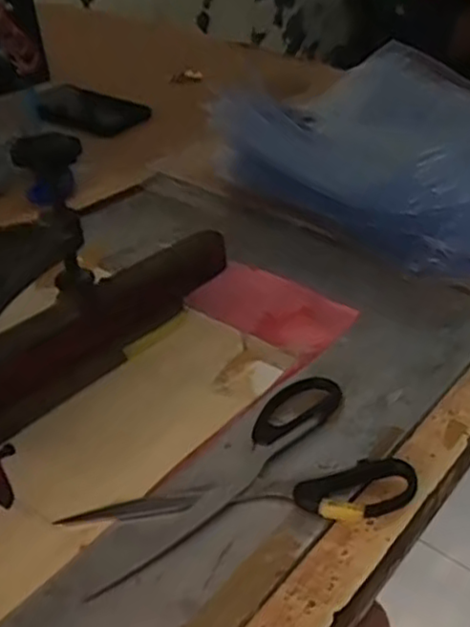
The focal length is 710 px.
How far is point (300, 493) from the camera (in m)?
0.40
